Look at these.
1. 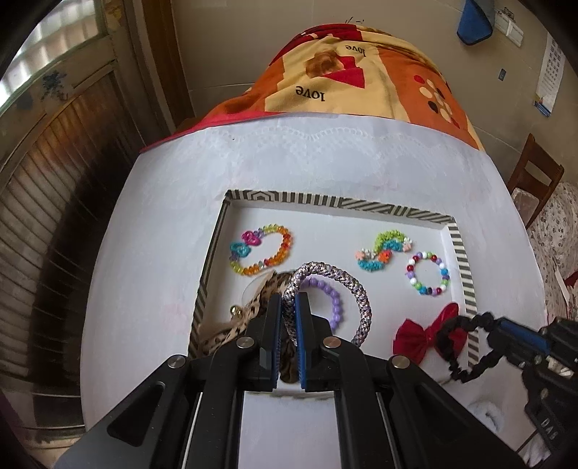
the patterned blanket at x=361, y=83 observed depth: 323 mm
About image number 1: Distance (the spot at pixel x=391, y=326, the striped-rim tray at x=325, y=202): 173 mm
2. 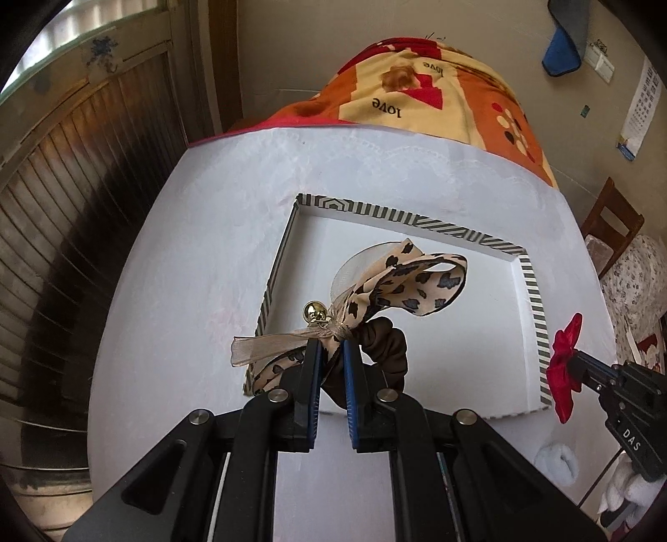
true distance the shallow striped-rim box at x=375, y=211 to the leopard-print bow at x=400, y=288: 191 mm
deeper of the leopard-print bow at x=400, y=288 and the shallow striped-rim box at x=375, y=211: the shallow striped-rim box
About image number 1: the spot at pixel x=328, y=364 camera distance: 72 mm
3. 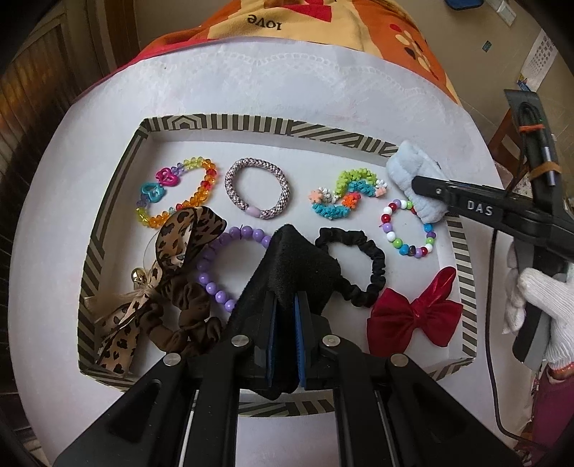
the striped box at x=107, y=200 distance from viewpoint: 128 mm
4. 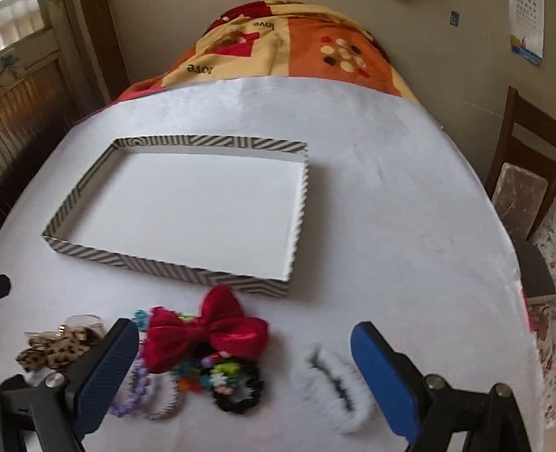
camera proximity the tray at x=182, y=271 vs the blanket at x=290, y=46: the tray
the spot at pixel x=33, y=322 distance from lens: 221 mm
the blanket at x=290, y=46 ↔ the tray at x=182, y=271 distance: 544 mm
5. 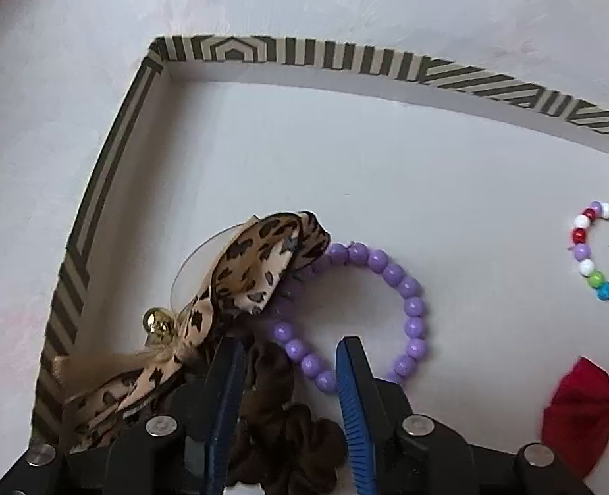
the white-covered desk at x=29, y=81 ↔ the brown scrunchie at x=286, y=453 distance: 272 mm
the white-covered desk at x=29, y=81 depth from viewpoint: 212 mm
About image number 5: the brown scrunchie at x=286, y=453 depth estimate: 135 mm
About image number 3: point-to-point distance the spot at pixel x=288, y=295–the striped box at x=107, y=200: 153 mm
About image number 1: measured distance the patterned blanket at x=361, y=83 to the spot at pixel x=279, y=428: 535 mm
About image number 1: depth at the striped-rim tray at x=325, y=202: 277 mm
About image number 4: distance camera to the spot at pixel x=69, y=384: 54 mm
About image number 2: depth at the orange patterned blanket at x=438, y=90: 353 mm
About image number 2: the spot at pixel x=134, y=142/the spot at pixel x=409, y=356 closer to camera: the spot at pixel x=409, y=356
